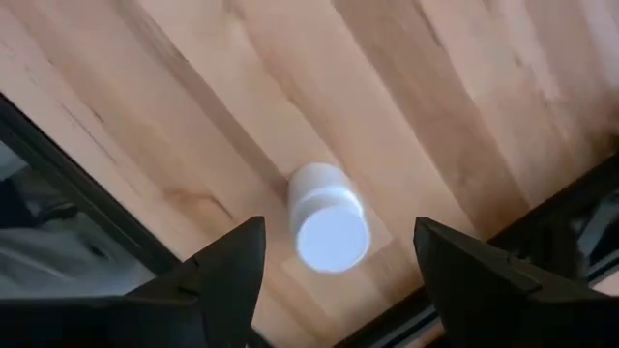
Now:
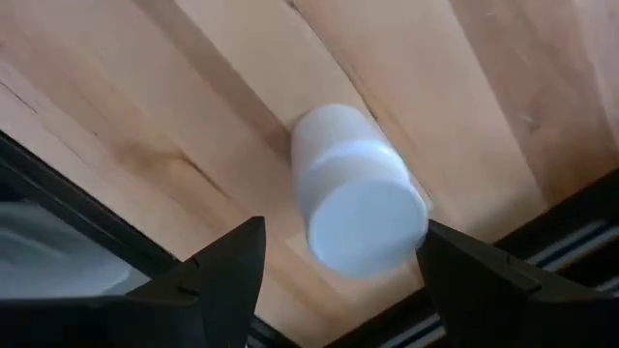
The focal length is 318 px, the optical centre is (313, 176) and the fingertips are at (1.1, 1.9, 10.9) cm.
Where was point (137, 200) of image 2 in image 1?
[173, 227]
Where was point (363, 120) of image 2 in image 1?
[337, 173]
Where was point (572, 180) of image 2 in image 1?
[496, 222]
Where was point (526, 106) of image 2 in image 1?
[455, 165]
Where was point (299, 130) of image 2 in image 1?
[294, 179]
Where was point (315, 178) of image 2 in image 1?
[303, 207]
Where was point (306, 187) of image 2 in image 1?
[297, 214]
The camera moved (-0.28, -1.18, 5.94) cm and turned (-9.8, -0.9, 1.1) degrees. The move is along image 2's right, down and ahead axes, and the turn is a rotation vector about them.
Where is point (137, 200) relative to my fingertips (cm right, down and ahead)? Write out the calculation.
Same point in image 1: (173, 227)
Lens distortion: small
With the camera's turn undone = (173, 227) rotated by (9.8, 0.9, -1.1) degrees = (181, 175)
Disparity in x = 181 - 137 = 44 px
Pixels from centre = 181 - 313 = -132 px
Depth = (focal length · move right - pixels from centre · move ahead) / disparity = (318 · (-0.28) - (-132) · 5.94) / 44 = (-89.04 - (-784.08)) / 44 = 695.04 / 44 = 15.8 cm
Right of the camera = (x - centre x) · depth / focal length = (137 - 313) · 15.8 / 318 = -8.7 cm
Down from the camera = (y - centre y) · depth / focal length = (200 - 176) · 15.8 / 318 = 1.2 cm
From the fingertips = (right, down, depth) - fingertips = (-8.7, 1.2, 15.8) - (1.1, 1.9, 10.9) = (-9.8, -0.7, 4.9) cm
Between the fingers? no
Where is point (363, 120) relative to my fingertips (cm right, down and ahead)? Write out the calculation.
Same point in image 1: (337, 173)
Lens distortion: small
With the camera's turn undone = (337, 173) rotated by (9.8, 0.9, -1.1) degrees = (342, 117)
Disparity in x = 342 - 363 = -21 px
Pixels from centre = 342 - 313 = 29 px
Depth = (focal length · move right - pixels from centre · move ahead) / disparity = (318 · (-0.28) - 29 · 5.94) / (-21) = (-89.04 - 172.26) / (-21) = -261.3 / (-21) = 12.4 cm
Right of the camera = (x - centre x) · depth / focal length = (363 - 313) · 12.4 / 318 = 1.9 cm
Down from the camera = (y - centre y) · depth / focal length = (120 - 176) · 12.4 / 318 = -2.2 cm
From the fingertips = (right, down, depth) - fingertips = (1.9, -2.2, 12.4) - (1.1, 1.9, 10.9) = (0.8, -4.1, 1.5) cm
Between the fingers? no
